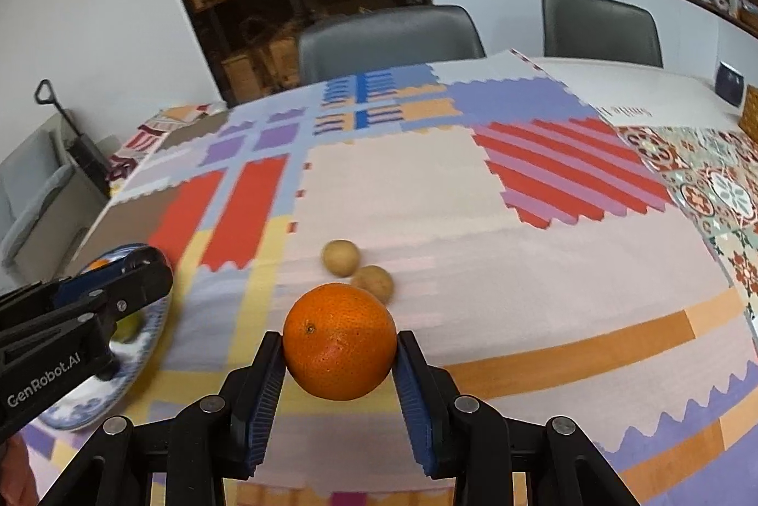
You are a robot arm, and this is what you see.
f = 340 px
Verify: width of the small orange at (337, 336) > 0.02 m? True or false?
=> True.
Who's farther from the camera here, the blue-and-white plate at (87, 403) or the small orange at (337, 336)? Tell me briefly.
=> The more distant is the blue-and-white plate.
